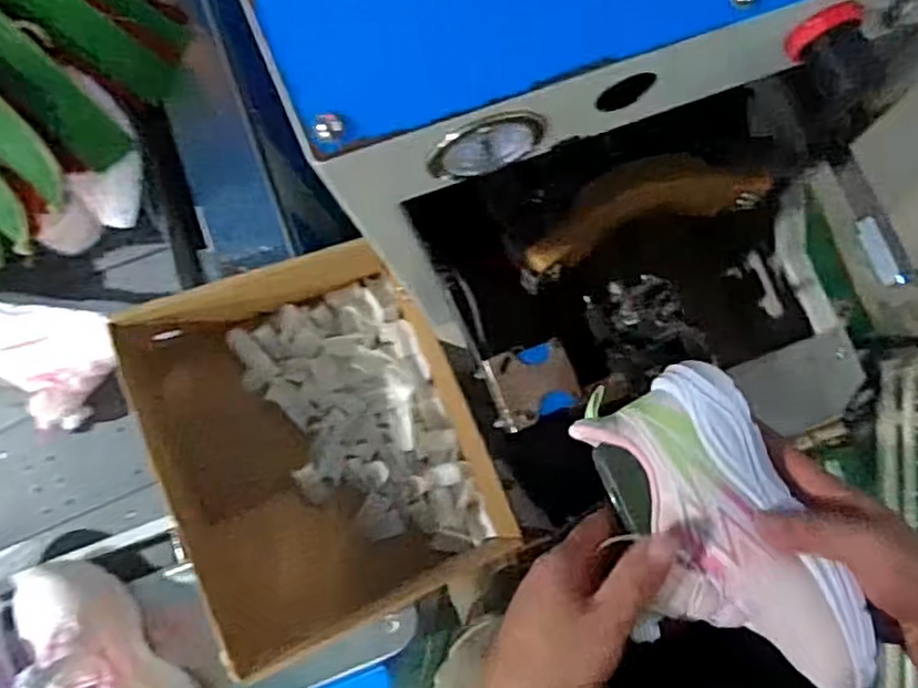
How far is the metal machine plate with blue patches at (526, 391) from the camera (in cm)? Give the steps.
Opposite edges: (490, 398), (574, 371)
Physical size ≈ 6.6 cm
Apparent size = √((574 - 490)² + (398 - 371)²) = 88 px
Focal length ≈ 730 px
Distance = focal length · physical size / apparent size = 730 · 6.6 / 88 = 54.8 cm
